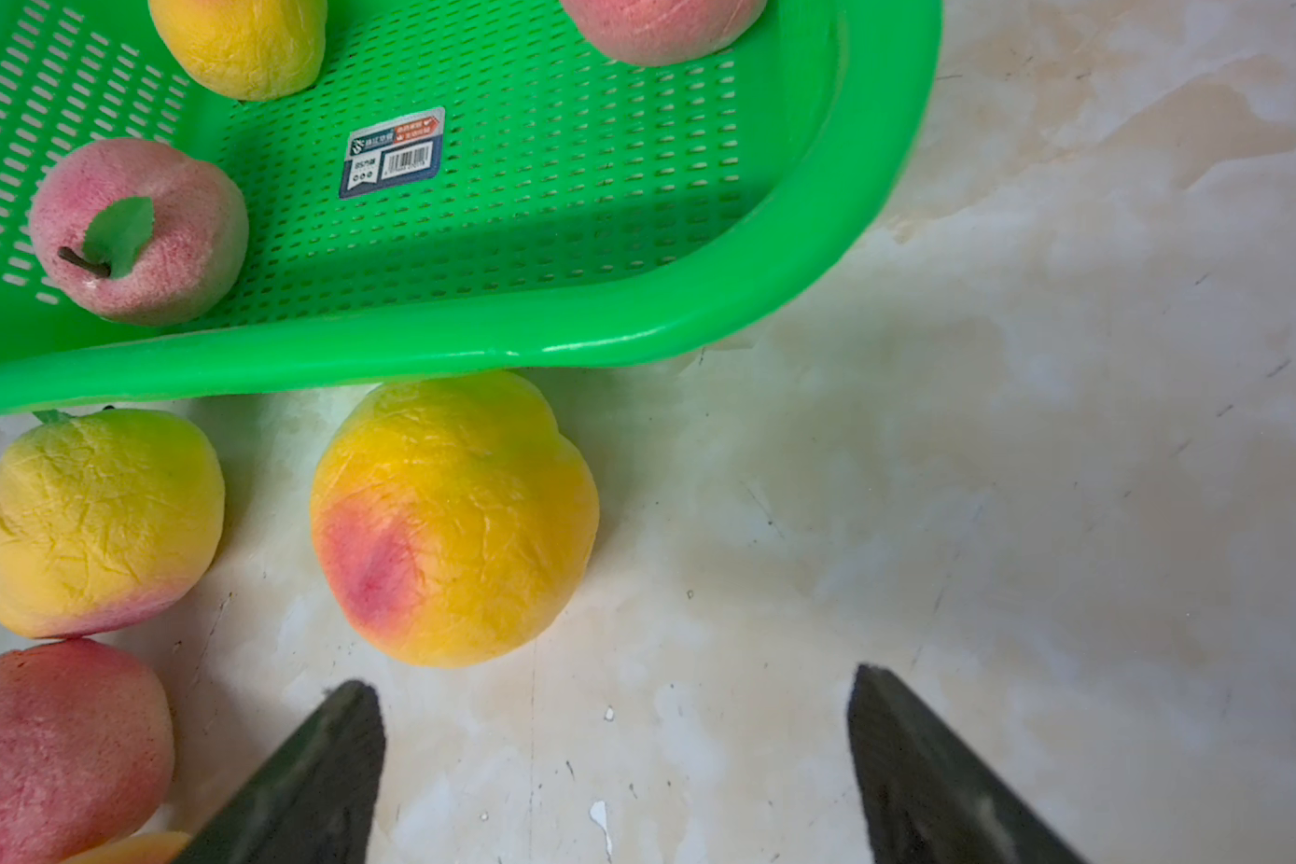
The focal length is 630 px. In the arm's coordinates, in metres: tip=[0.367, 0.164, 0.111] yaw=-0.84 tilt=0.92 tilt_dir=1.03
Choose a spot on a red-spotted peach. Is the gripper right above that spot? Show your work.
Red-spotted peach: pixel (27, 768)
Where the gripper would land: (737, 682)
Offset right in the image ≈ -0.203 m
Offset up in the image ≈ -0.025 m
Image right, in the arm's axes = (cos(yaw), sin(yaw)) = (cos(-0.84), sin(-0.84)) = (0.667, -0.745)
Image up, in the arm's axes = (-sin(yaw), cos(yaw)) = (0.745, 0.667)
Move = offset right × image right + offset up × image up = -0.203 × (0.667, -0.745) + (-0.025) × (0.745, 0.667) = (-0.154, 0.135) m
New position = tip + move = (0.367, 0.164) + (-0.154, 0.135) = (0.213, 0.299) m
Distance to move = √((-0.154)² + 0.135²) = 0.205 m
Lined up (within 0.02 m)? 0.205 ≥ 0.02, so no
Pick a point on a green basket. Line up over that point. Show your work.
Green basket: pixel (636, 204)
Where the gripper would land: (737, 682)
Offset right in the image ≈ -0.026 m
Offset up in the image ≈ 0.152 m
Image right, in the arm's axes = (cos(yaw), sin(yaw)) = (cos(-0.84), sin(-0.84)) = (0.667, -0.745)
Image up, in the arm's axes = (-sin(yaw), cos(yaw)) = (0.745, 0.667)
Move = offset right × image right + offset up × image up = -0.026 × (0.667, -0.745) + 0.152 × (0.745, 0.667) = (0.096, 0.121) m
New position = tip + move = (0.367, 0.164) + (0.096, 0.121) = (0.463, 0.285) m
Distance to move = √(0.096² + 0.121²) = 0.154 m
Lined up to begin with (within 0.02 m)? 0.154 ≥ 0.02, so no
